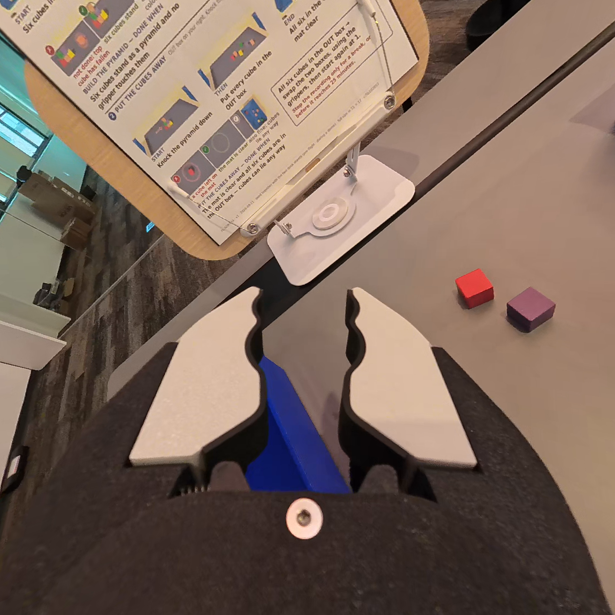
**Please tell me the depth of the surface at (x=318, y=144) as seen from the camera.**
318 millimeters.

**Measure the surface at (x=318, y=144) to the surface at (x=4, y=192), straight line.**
5814 millimeters.

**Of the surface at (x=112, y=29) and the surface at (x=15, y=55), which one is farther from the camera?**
The surface at (x=15, y=55).

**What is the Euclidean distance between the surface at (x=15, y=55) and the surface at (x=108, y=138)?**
7501 millimeters.

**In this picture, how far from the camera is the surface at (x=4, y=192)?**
4107 millimeters.

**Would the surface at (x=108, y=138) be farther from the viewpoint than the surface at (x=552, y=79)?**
No.

